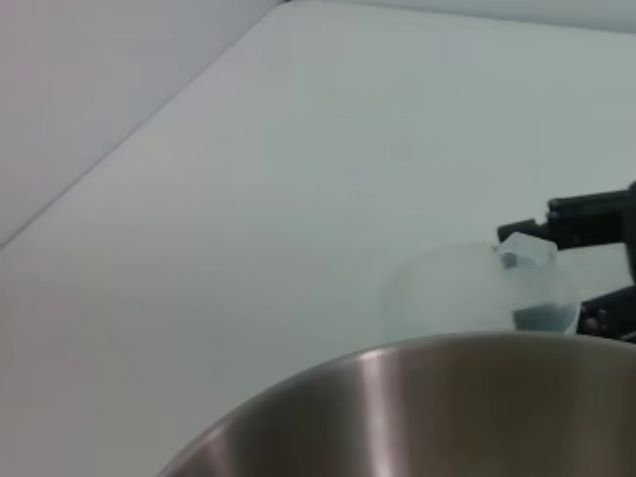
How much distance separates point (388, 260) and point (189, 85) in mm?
238

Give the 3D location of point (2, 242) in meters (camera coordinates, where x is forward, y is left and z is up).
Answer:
(0.584, 0.156, -0.002)

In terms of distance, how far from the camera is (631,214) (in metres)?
0.456

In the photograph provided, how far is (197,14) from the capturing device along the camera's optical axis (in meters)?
0.731

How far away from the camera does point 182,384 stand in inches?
19.17

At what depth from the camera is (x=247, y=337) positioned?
512mm

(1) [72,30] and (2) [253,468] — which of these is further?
(1) [72,30]

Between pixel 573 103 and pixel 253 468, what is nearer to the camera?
pixel 253 468

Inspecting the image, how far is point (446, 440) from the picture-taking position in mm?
368

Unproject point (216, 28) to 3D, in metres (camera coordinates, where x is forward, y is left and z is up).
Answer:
(0.760, 0.066, 0.137)

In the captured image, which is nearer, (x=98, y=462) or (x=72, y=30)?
(x=98, y=462)

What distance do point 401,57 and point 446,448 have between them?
434mm

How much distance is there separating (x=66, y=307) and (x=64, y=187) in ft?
0.352

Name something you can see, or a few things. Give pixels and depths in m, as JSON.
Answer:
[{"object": "bowl", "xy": [375, 459], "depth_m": 0.363}, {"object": "grain cup", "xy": [481, 287], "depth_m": 0.524}]

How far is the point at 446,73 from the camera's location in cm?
73.3

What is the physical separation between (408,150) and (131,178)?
0.155m

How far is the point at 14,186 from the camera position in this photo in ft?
1.915

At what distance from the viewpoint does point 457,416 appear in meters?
0.368
